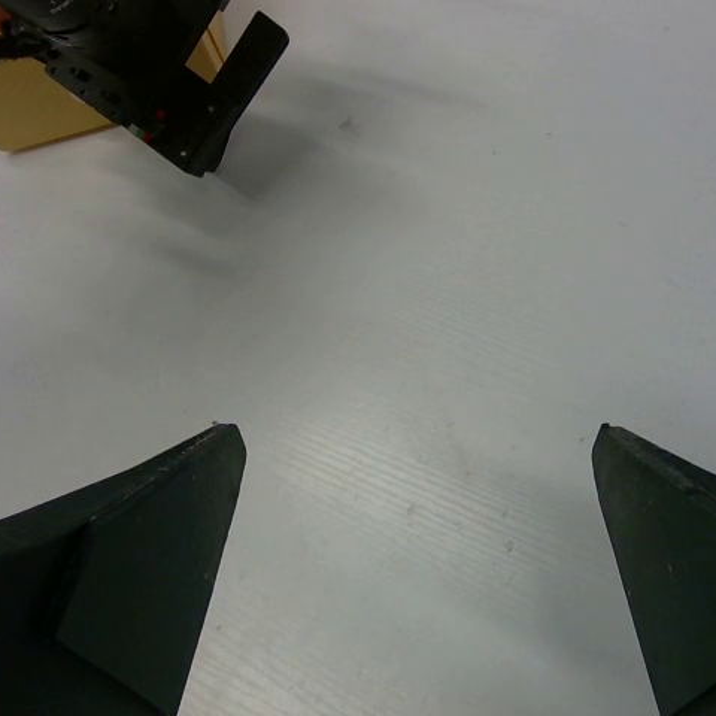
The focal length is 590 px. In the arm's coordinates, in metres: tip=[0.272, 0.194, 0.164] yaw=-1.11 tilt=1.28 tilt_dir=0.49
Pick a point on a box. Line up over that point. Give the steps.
Box: at (24, 112)
Going straight down, the gripper lands at: (454, 530)
Gap right in the picture ~ -0.302 m
Gap up in the picture ~ 0.291 m
Picture right, in the arm's axes = (cos(yaw), sin(yaw)) = (cos(-1.11), sin(-1.11)) = (0.445, -0.896)
Picture up, in the arm's axes = (-sin(yaw), cos(yaw)) = (0.896, 0.445)
Move = gap right * picture right + gap up * picture up = -0.302 * (0.445, -0.896) + 0.291 * (0.896, 0.445) = (0.126, 0.400) m
Target = tip + move = (0.272, 0.194) + (0.126, 0.400) = (0.398, 0.594) m
Distance to move = sqrt(0.126**2 + 0.400**2) = 0.419 m
Lined up already (within 0.02 m)? 0.419 >= 0.02, so no
